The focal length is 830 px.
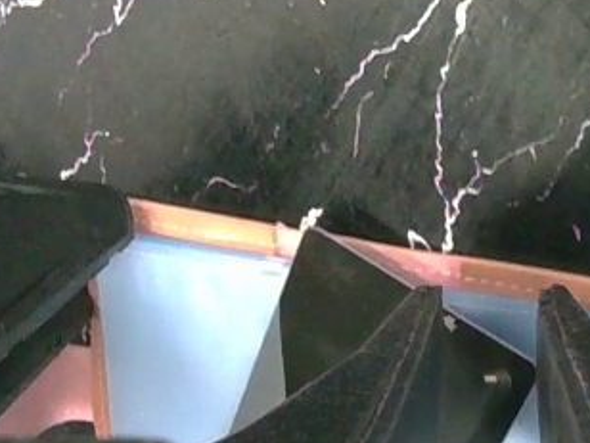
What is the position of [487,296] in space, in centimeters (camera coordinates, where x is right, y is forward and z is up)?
(3.7, 15.7, -1.5)

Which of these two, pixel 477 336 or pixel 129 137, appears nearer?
pixel 477 336

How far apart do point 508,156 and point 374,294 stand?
41mm

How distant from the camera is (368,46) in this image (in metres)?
0.161

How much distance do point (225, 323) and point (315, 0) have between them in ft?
0.249

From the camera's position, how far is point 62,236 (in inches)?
7.20

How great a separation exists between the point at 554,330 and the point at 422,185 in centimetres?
5.5

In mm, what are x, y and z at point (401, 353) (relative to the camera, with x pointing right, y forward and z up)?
(14, 108, -17)

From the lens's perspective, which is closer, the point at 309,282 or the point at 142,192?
the point at 309,282

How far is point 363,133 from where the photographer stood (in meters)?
0.167

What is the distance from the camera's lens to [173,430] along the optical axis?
0.702 feet

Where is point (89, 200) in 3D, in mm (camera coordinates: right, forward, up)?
(-42, 191, 5)

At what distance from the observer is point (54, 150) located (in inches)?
8.68

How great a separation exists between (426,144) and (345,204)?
23 mm

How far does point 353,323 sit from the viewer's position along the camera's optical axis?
0.574 ft

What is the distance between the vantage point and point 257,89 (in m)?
0.179

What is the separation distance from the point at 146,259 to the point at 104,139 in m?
0.030

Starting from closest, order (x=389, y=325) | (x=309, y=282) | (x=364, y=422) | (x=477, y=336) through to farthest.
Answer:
1. (x=364, y=422)
2. (x=389, y=325)
3. (x=477, y=336)
4. (x=309, y=282)

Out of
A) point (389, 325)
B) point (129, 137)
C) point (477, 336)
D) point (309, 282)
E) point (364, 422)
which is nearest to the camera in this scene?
point (364, 422)

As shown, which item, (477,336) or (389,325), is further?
(477,336)

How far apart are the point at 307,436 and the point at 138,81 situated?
13.1 centimetres

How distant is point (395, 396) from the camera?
0.094 metres

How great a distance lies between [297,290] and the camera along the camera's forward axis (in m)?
0.183
